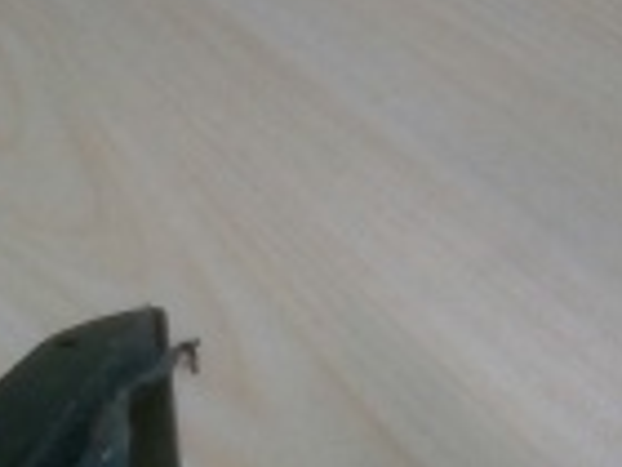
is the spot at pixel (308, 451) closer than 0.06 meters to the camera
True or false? False
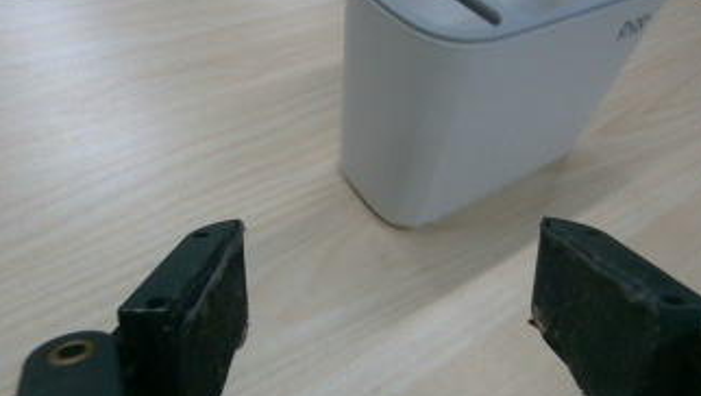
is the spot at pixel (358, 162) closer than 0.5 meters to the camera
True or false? True
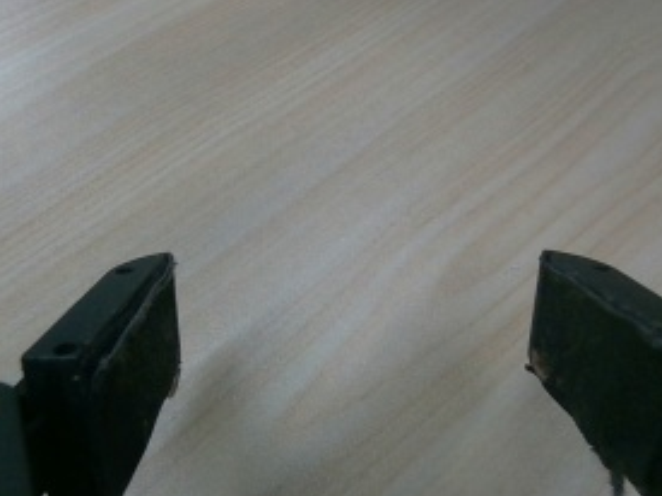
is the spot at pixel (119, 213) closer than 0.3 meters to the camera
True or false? True
